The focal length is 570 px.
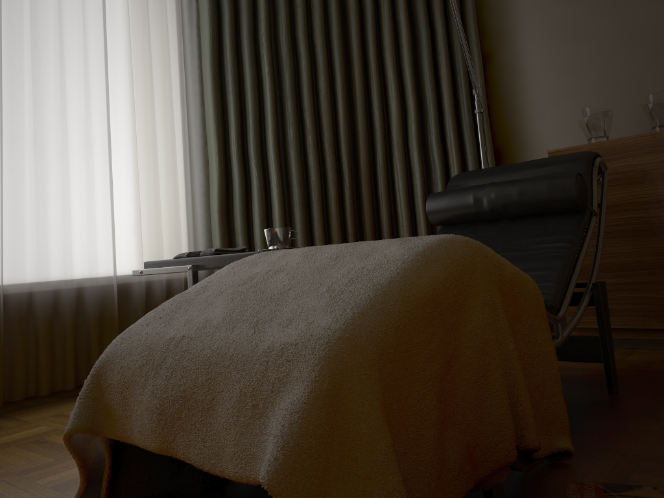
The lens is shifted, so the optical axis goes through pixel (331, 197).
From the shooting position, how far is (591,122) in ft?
8.65

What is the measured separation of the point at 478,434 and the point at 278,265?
0.51 m

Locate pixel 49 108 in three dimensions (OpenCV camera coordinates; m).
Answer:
(-1.18, -0.37, 2.40)

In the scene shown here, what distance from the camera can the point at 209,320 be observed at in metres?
1.04

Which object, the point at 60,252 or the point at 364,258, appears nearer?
the point at 364,258

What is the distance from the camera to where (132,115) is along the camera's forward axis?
2669mm

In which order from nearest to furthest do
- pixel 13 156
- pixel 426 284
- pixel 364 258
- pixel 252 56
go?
pixel 426 284
pixel 364 258
pixel 13 156
pixel 252 56

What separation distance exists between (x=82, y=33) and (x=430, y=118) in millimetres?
1752

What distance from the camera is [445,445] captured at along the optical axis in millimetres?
975

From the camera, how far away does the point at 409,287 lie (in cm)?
95

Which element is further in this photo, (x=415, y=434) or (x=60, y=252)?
(x=60, y=252)

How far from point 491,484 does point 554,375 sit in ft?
1.15

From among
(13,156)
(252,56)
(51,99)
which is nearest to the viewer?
(13,156)

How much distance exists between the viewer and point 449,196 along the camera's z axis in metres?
2.14

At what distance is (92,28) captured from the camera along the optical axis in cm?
260

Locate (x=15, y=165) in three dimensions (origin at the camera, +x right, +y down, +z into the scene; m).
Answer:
(-1.25, -0.13, 2.26)

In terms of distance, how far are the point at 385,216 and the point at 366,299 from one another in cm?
215

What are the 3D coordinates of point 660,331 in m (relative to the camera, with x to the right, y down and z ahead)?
(1.36, 0.55, 2.38)

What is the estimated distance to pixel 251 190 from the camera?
2.94 m

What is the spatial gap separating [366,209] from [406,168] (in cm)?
34

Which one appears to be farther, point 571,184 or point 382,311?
point 571,184

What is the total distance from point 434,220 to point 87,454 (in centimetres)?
145

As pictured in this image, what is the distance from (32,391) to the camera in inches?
87.6
